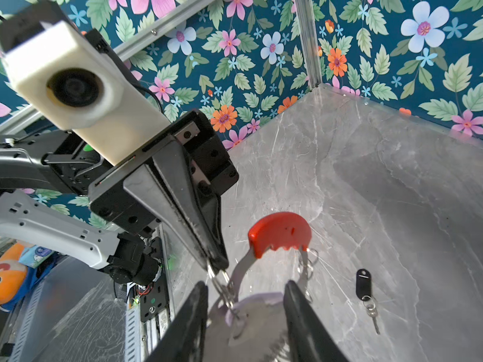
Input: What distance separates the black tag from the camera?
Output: Around 34.1 cm.
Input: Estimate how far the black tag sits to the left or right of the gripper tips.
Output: 20.3 cm to the right, more or less.
